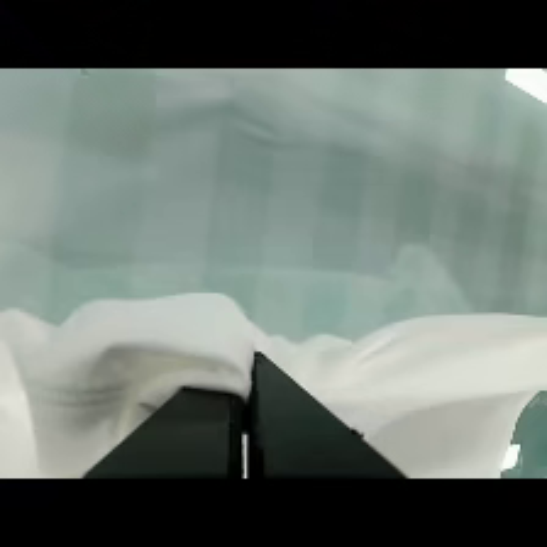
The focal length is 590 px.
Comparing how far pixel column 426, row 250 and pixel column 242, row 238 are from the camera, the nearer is pixel column 242, row 238.
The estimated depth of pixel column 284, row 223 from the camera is 13.3 inches.
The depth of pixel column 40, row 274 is 9.8 inches.
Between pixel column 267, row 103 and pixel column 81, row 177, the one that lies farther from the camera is pixel column 267, row 103.
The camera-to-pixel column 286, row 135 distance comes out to 13.0 inches.
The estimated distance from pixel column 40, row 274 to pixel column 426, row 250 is 11.2 inches.
